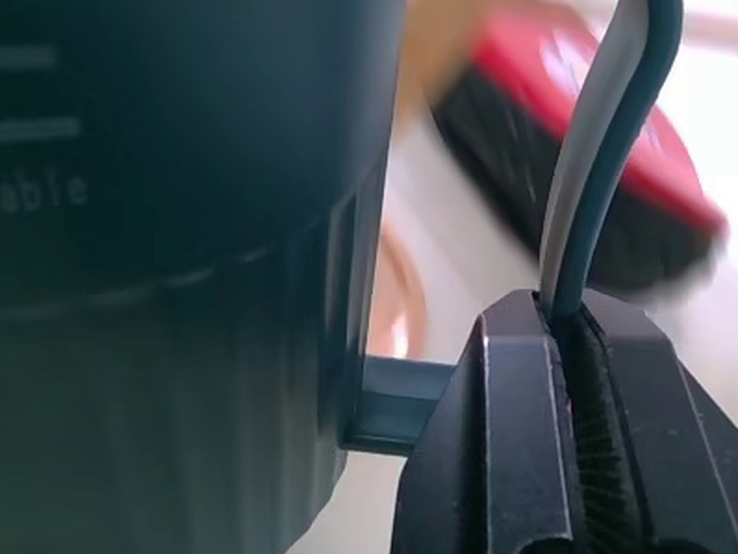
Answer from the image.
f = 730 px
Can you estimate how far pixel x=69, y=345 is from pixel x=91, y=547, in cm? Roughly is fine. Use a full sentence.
distance from pixel x=91, y=547 to pixel x=69, y=345 is roughly 3 centimeters
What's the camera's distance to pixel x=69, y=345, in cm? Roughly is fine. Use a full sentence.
Seen from the camera, pixel x=69, y=345 lies at a depth of 7 centimeters.
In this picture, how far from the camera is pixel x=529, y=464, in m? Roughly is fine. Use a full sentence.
The range from the camera to pixel x=529, y=464 is 0.06 meters.
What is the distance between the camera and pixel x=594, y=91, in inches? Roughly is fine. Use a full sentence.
Pixel x=594, y=91 lies at roughly 3 inches from the camera.
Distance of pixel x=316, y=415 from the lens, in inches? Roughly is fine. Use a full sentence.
The z-distance from the camera to pixel x=316, y=415 is 4 inches.
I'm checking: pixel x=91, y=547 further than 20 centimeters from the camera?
Nope
